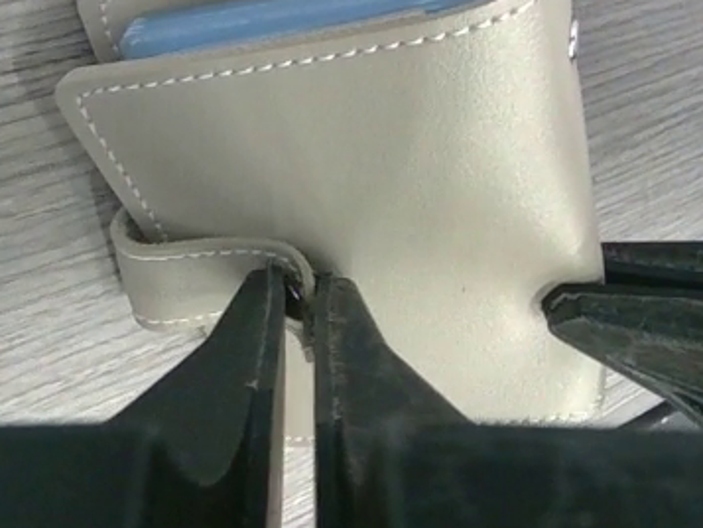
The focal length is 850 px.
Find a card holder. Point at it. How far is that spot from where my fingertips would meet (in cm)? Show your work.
Where the fingertips would meet: at (290, 291), depth: about 14.9 cm
Card holder: at (359, 148), depth: about 12.5 cm
Ahead = object depth - fingertip depth = 12.5 - 14.9 = -2.4 cm
Right of the fingertips: about 1.1 cm
Down from the fingertips: about -2.4 cm
Total distance = sqrt(ahead^2 + right^2 + down^2) = sqrt((-2.4)^2 + 1.1^2 + (-2.4)^2) = 3.6 cm
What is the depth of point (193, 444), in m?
0.076
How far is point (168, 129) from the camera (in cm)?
12.8
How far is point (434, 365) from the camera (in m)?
0.156
